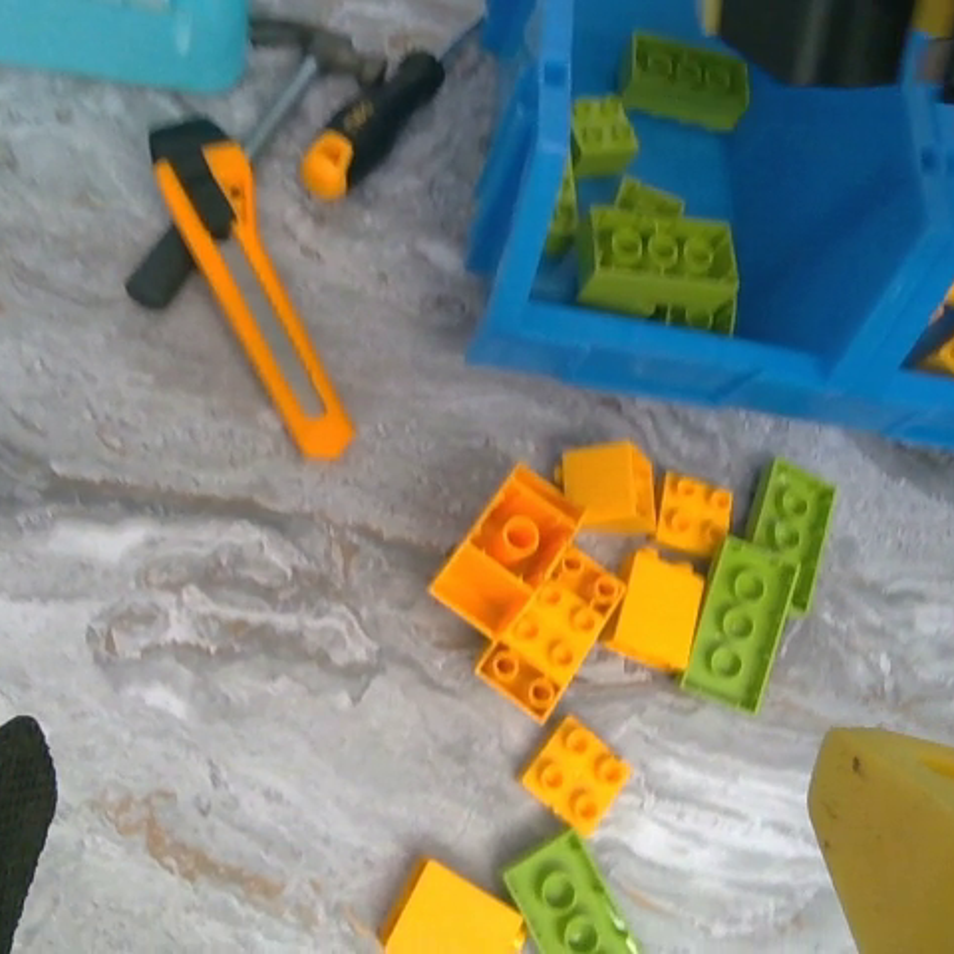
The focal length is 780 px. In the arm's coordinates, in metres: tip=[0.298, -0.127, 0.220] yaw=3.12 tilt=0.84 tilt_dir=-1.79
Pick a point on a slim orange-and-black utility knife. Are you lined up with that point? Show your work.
Slim orange-and-black utility knife: pixel (245, 279)
Spot straight below the gripper: (307, 781)
Offset right in the picture ≈ -0.036 m
Offset up in the picture ≈ 0.191 m
Picture right, in the arm's axes = (cos(yaw), sin(yaw)) = (cos(3.12), sin(3.12)) = (-1.000, 0.022)
Picture up, in the arm's axes = (-sin(yaw), cos(yaw)) = (-0.022, -1.000)
Move = offset right * picture right + offset up * picture up = -0.036 * (-1.000, 0.022) + 0.191 * (-0.022, -1.000) = (0.032, -0.192) m
New position = tip + move = (0.298, -0.127) + (0.032, -0.192) = (0.330, -0.319) m
Distance to move = sqrt(0.032^2 + (-0.192)^2) = 0.195 m
Lined up (within 0.02 m)? 0.195 >= 0.02, so no
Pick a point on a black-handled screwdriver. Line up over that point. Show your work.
Black-handled screwdriver: pixel (374, 120)
Spot straight below the gripper: (307, 781)
Offset right in the picture ≈ 0.014 m
Offset up in the picture ≈ 0.273 m
Picture right, in the arm's axes = (cos(yaw), sin(yaw)) = (cos(3.12), sin(3.12)) = (-1.000, 0.022)
Picture up, in the arm's axes = (-sin(yaw), cos(yaw)) = (-0.022, -1.000)
Move = offset right * picture right + offset up * picture up = 0.014 * (-1.000, 0.022) + 0.273 * (-0.022, -1.000) = (-0.020, -0.273) m
New position = tip + move = (0.298, -0.127) + (-0.020, -0.273) = (0.278, -0.400) m
Distance to move = sqrt((-0.020)^2 + (-0.273)^2) = 0.274 m
Already lined up (within 0.02 m)? 0.274 >= 0.02, so no
